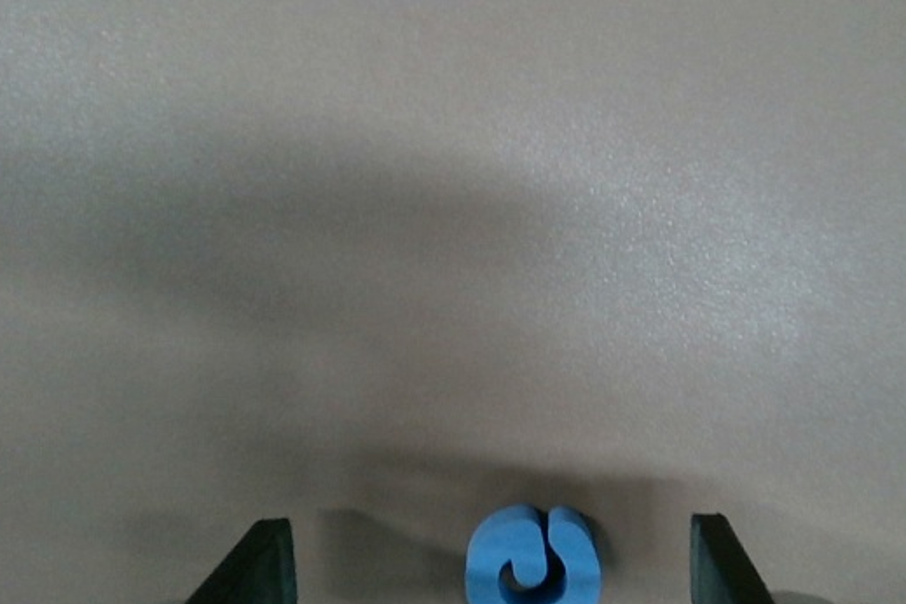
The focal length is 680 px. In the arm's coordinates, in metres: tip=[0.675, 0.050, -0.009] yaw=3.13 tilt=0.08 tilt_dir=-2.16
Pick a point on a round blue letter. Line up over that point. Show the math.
Round blue letter: pixel (531, 573)
Going straight down, the gripper lands at: (493, 528)
Gap right in the image ≈ 0.008 m
Gap up in the image ≈ -0.007 m
Image right, in the arm's axes = (cos(yaw), sin(yaw)) = (cos(3.13), sin(3.13)) = (-1.000, 0.012)
Image up, in the arm's axes = (-sin(yaw), cos(yaw)) = (-0.012, -1.000)
Move = gap right · image right + gap up · image up = 0.008 · (-1.000, 0.012) + (-0.007) · (-0.012, -1.000) = (-0.008, 0.007) m
Goal = tip + move = (0.675, 0.050) + (-0.008, 0.007) = (0.667, 0.057) m
Length of the move = √((-0.008)² + 0.007²) = 0.011 m
Lined up before moving (within 0.02 m)? 0.011 < 0.02, so yes
